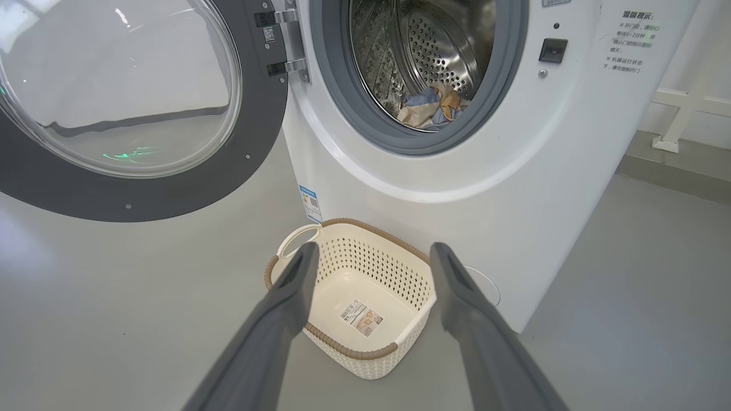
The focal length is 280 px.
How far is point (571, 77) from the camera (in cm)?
25.7
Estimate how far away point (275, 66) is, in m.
0.45
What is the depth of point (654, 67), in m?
0.21
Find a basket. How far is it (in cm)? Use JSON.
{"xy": [374, 297], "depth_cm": 56.7}
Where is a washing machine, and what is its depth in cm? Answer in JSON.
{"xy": [156, 87], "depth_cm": 35.2}
